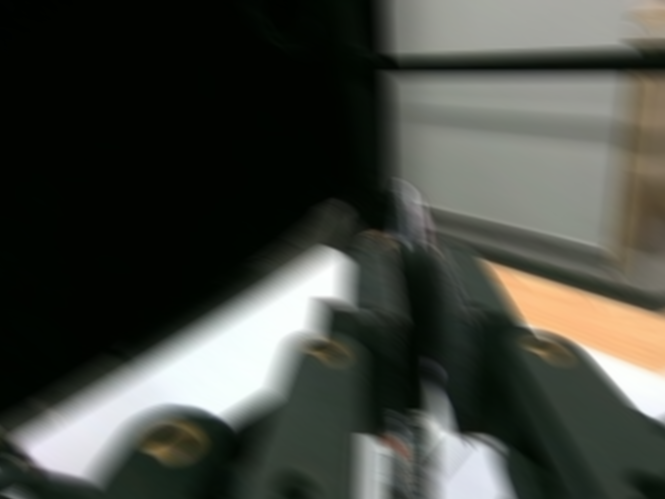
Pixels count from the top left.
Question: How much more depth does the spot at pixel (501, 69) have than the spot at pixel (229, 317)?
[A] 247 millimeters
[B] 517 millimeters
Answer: B

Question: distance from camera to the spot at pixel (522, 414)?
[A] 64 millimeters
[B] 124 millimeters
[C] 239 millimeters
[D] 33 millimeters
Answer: A

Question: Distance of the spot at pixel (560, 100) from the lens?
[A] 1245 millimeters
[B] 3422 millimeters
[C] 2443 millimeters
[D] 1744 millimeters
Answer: A

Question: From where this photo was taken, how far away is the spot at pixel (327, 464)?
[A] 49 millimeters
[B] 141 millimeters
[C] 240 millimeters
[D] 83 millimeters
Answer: A

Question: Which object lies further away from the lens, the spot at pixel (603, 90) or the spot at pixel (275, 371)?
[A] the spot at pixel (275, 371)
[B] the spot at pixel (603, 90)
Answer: B

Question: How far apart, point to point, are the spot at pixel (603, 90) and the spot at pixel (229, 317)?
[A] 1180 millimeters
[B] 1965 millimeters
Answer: A

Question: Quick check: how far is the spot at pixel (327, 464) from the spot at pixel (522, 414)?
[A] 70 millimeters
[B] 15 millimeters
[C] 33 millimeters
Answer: C

